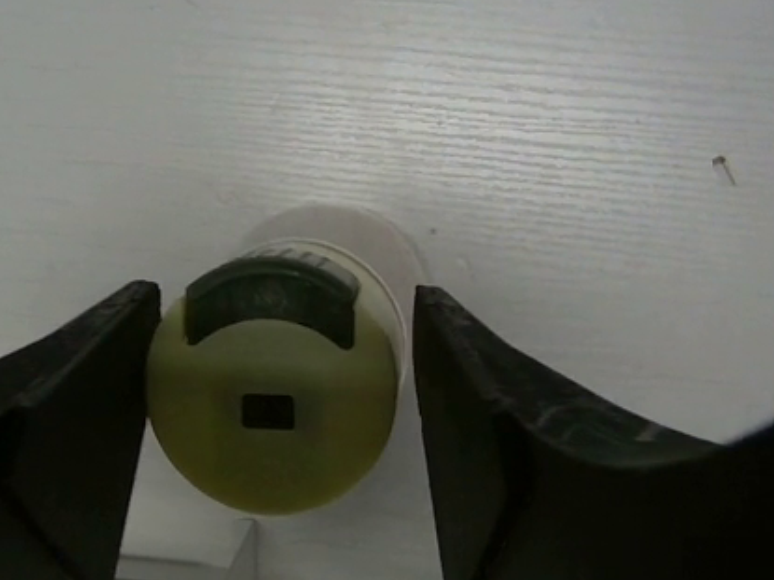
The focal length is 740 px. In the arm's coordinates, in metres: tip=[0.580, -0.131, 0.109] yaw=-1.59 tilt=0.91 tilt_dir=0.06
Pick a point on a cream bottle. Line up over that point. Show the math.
Cream bottle: at (267, 405)
Where the gripper would land: (284, 298)
Gap right in the picture ≈ -0.001 m
Gap up in the picture ≈ -0.017 m
Picture right, in the arm's axes = (cos(yaw), sin(yaw)) = (cos(-1.59), sin(-1.59)) = (-0.019, -1.000)
Picture up, in the arm's axes = (-sin(yaw), cos(yaw)) = (1.000, -0.019)
Move = gap right × picture right + gap up × picture up = -0.001 × (-0.019, -1.000) + (-0.017) × (1.000, -0.019) = (-0.017, 0.001) m
Target = tip + move = (0.580, -0.131) + (-0.017, 0.001) = (0.563, -0.130) m
Distance to move = √((-0.017)² + 0.001²) = 0.017 m
Lined up to begin with (within 0.02 m)? 0.017 < 0.02, so yes
